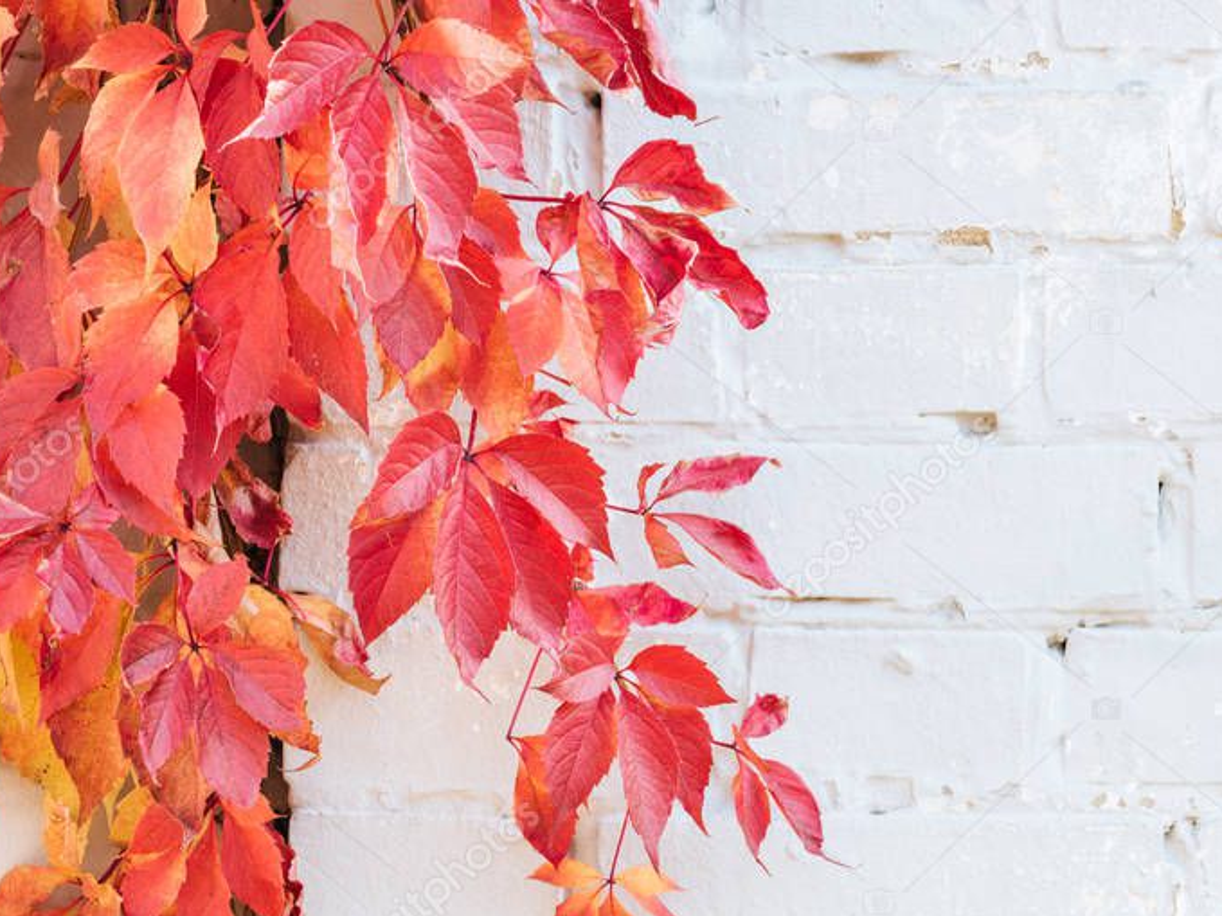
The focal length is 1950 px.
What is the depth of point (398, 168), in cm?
67.0
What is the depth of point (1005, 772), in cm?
88.1
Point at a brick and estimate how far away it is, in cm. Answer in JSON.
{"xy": [929, 159], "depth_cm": 87.3}
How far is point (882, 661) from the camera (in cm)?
88.0
